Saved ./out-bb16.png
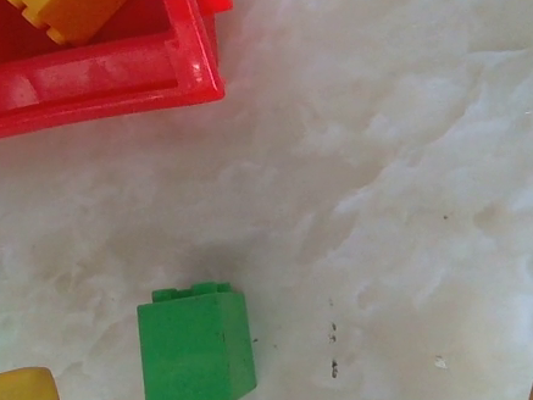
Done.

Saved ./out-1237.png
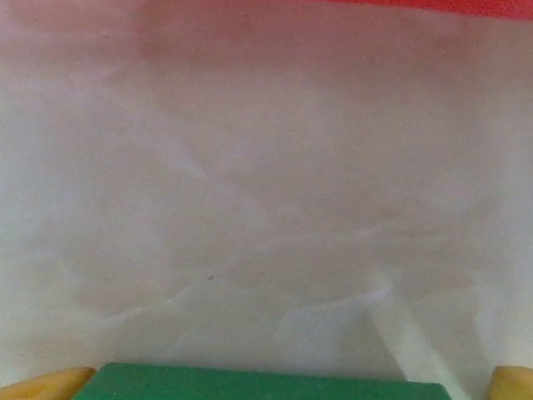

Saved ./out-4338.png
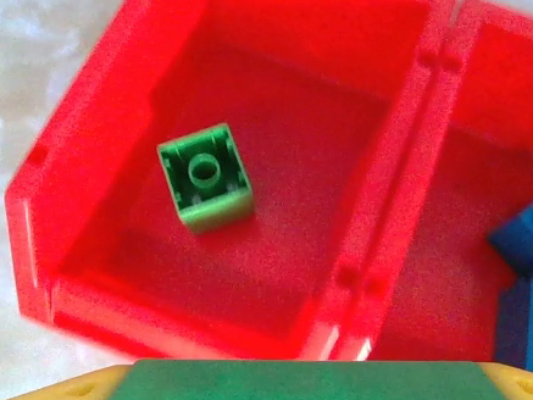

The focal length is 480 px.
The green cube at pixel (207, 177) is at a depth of twenty-one centimetres.
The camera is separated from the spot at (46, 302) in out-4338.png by nineteen centimetres.
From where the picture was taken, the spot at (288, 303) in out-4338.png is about twenty-three centimetres away.
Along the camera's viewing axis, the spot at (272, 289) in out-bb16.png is twenty centimetres out.
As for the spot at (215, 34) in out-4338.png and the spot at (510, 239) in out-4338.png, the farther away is the spot at (215, 34) in out-4338.png.
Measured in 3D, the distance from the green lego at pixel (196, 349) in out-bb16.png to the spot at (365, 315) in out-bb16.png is seven centimetres.
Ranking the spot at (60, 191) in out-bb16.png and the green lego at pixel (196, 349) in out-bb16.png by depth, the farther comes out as the spot at (60, 191) in out-bb16.png.
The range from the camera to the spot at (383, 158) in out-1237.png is nine centimetres.
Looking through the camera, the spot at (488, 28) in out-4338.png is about nineteen centimetres away.
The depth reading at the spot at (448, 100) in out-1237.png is nine centimetres.
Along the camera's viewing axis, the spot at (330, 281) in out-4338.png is fifteen centimetres out.
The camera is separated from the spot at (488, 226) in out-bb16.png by eighteen centimetres.
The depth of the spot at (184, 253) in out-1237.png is nine centimetres.
